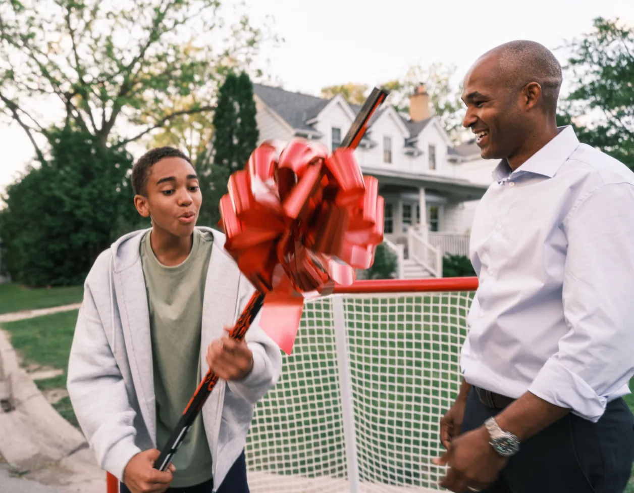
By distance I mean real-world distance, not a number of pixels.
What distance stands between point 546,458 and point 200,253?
1.27 metres

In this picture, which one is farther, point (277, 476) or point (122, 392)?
point (277, 476)

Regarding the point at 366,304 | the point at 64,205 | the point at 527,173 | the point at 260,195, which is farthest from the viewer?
the point at 64,205

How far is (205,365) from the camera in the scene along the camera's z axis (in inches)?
66.7

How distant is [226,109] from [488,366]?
1980cm

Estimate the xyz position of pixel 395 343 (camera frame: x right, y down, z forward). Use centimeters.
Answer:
(50, 61, 320)

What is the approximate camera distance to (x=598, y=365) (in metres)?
1.20

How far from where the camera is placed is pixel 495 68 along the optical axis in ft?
4.59

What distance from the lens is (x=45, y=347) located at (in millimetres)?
7379

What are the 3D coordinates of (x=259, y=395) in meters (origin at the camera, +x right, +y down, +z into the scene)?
(-0.18, 0.46, 1.56)

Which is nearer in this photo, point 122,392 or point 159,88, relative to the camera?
point 122,392

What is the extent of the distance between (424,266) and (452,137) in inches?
1142

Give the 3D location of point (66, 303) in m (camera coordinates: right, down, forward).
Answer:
(-6.48, 1.48, 13.09)

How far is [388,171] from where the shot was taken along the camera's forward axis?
68.6ft

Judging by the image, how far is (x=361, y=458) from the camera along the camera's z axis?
3006mm

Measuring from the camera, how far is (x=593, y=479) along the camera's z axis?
4.35ft

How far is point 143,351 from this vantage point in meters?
1.69

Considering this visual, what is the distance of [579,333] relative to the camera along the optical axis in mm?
1208

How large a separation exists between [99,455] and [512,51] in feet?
5.50

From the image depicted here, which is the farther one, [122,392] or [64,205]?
[64,205]

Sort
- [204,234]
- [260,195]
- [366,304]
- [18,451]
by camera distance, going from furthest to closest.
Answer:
[18,451]
[366,304]
[204,234]
[260,195]

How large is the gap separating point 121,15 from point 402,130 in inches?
547

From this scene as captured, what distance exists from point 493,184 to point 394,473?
1.94 m
